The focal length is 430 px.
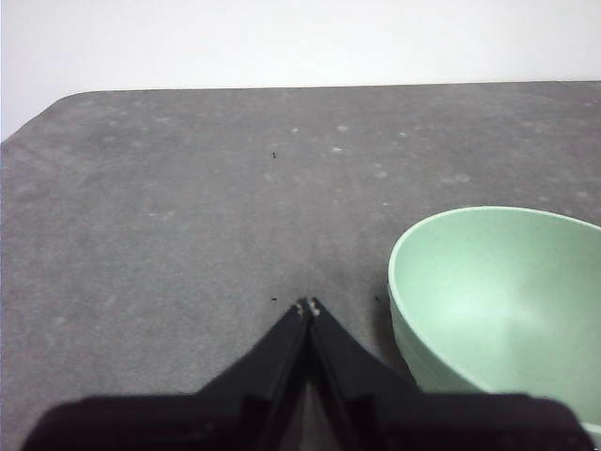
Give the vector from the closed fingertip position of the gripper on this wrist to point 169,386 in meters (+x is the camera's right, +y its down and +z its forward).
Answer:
(-0.080, 0.066, 0.115)

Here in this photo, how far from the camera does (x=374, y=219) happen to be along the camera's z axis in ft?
1.292

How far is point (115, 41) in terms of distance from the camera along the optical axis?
0.695 m

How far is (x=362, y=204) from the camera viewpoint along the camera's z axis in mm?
415

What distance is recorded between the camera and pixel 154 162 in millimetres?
497

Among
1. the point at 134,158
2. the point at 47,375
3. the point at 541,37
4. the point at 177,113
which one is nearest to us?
the point at 47,375

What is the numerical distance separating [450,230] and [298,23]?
555 mm

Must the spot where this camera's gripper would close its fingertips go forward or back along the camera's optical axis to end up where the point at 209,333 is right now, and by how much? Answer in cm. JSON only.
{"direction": "forward", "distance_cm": 14.8}

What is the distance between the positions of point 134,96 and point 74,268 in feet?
1.515

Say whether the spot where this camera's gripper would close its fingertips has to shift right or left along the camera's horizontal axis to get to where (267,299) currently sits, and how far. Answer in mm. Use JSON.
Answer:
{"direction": "left", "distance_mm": 29}

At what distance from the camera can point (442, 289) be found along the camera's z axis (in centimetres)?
26.9

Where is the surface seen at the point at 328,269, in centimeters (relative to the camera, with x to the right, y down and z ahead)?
(1.6, 3.4, 33.4)

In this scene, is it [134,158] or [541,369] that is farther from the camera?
[134,158]

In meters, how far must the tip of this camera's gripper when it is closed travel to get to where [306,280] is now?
0.192

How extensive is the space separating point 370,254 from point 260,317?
109 millimetres

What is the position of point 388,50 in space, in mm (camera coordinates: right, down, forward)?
(137, -298, 726)

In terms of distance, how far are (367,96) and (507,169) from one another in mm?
298

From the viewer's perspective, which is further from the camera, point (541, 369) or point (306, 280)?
point (306, 280)

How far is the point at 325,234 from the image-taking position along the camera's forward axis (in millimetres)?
374

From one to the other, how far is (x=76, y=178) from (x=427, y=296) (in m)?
0.393

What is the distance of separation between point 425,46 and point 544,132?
10.50 inches

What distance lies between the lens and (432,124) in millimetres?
591

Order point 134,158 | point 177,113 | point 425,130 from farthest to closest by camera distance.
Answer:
point 177,113
point 425,130
point 134,158

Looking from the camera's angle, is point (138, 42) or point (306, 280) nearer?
point (306, 280)

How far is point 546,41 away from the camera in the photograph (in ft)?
2.400

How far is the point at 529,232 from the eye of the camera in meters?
0.265

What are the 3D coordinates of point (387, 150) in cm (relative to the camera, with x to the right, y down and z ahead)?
(9.7, -9.2, 52.0)
